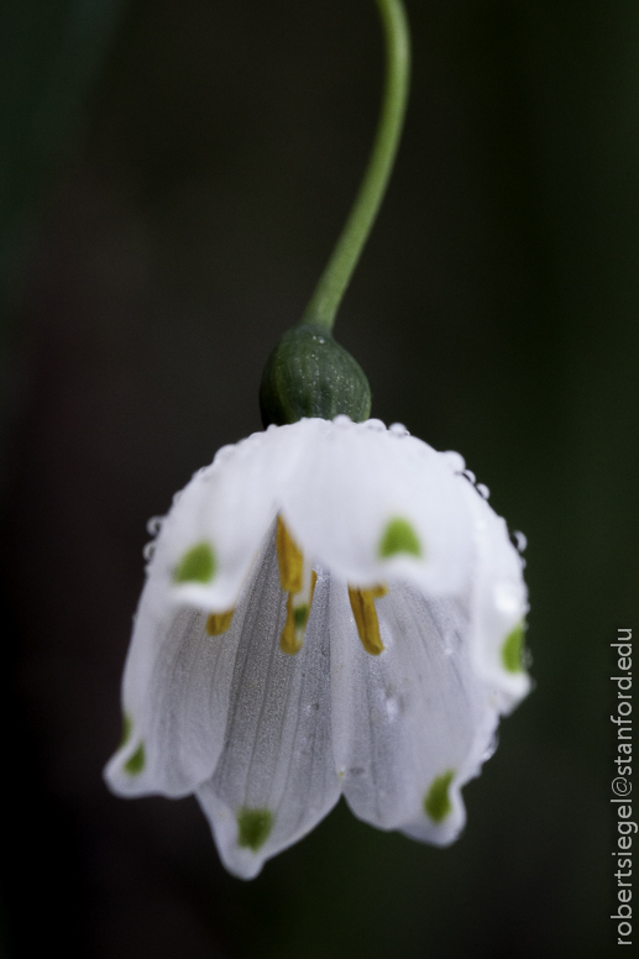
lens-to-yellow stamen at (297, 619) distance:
51 millimeters
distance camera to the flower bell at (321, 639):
56 millimeters
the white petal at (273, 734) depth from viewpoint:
54 millimeters
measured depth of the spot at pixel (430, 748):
52 millimeters
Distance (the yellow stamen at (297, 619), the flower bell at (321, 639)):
5 millimeters
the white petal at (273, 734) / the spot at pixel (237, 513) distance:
13 millimeters
